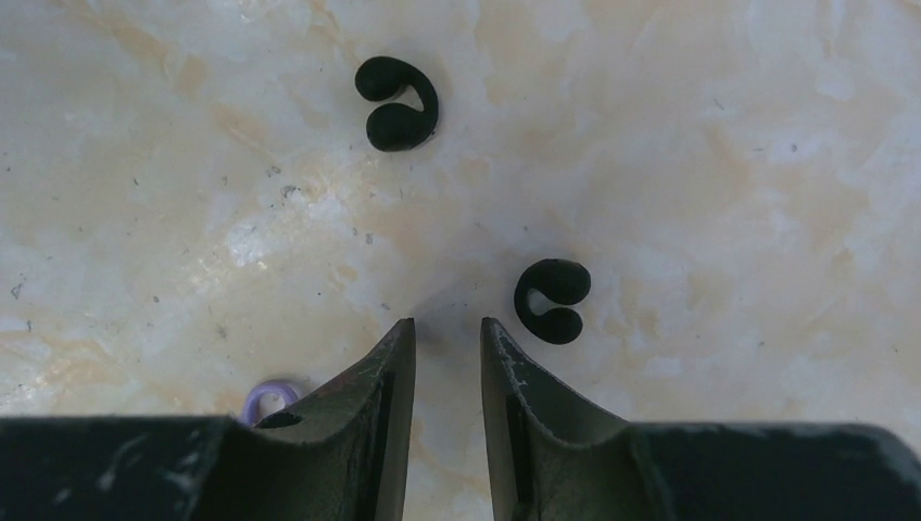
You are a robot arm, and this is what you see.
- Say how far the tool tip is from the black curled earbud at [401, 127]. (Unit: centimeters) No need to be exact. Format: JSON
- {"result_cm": 6}
